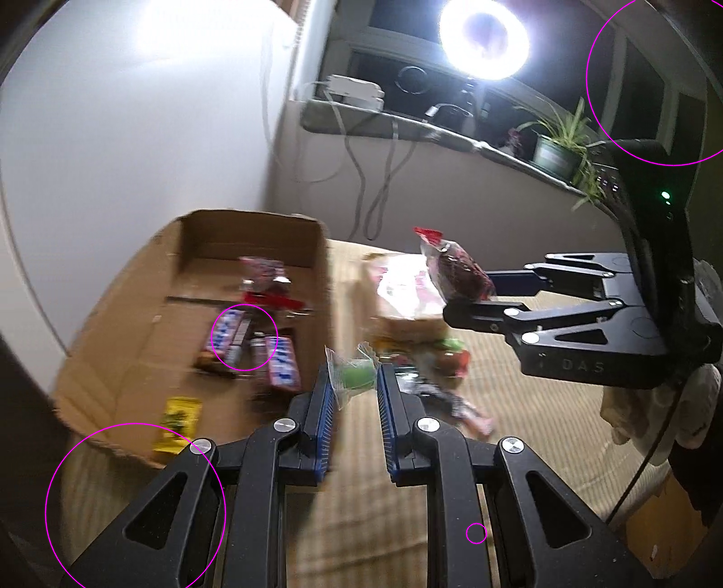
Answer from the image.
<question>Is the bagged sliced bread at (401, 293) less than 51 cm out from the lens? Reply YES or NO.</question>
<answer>YES</answer>
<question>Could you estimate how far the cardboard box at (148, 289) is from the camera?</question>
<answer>Approximately 20.5 cm</answer>
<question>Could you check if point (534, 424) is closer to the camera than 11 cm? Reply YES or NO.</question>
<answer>NO</answer>
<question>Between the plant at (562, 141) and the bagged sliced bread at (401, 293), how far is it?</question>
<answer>Approximately 75.9 cm</answer>
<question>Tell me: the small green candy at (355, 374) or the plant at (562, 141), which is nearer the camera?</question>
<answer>The small green candy</answer>
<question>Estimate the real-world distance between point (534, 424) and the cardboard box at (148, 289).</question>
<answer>Approximately 38.8 cm</answer>
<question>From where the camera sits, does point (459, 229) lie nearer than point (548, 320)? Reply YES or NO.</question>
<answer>NO</answer>
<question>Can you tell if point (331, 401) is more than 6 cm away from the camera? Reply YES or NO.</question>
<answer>YES</answer>
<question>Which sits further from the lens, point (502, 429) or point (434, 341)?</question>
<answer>Point (434, 341)</answer>
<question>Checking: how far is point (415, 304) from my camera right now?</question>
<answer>Approximately 25.6 cm</answer>
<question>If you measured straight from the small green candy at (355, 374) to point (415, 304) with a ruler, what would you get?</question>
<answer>Approximately 15.2 cm</answer>
